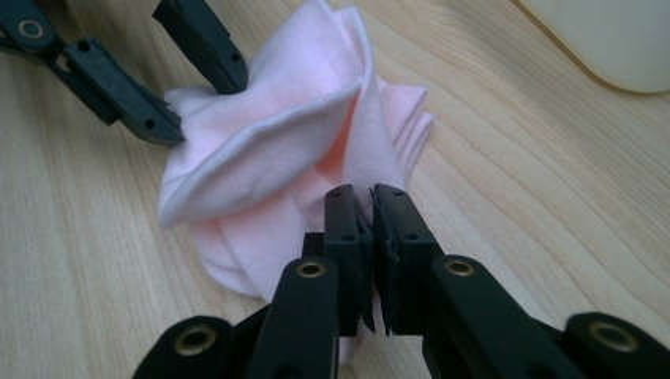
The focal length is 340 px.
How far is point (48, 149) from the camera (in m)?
0.13
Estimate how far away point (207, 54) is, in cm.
12.2
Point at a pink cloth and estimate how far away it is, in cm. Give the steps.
Position in the image: (321, 128)
Opposite edges: (188, 222), (371, 67)
Apparent span = sqrt((371 - 188)**2 + (222 - 67)**2) = 240 px
Real span ~ 6.8 cm
Depth = focal length * real span / apparent span = 340 * 6.8 / 240 = 9.6 cm
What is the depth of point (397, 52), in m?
0.17
